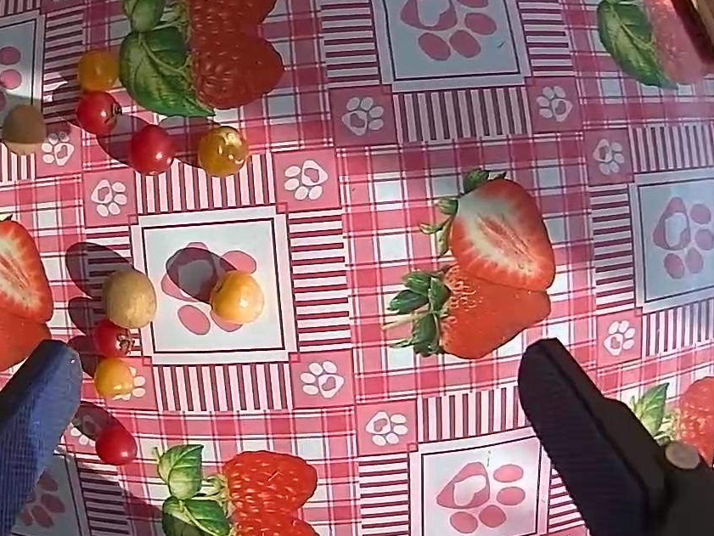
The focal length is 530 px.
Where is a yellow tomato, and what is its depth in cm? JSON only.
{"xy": [237, 296], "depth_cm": 22.8}
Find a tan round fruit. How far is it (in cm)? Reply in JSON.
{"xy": [129, 292], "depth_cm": 22.7}
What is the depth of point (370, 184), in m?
0.246
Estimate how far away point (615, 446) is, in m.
0.065
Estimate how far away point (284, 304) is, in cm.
24.5
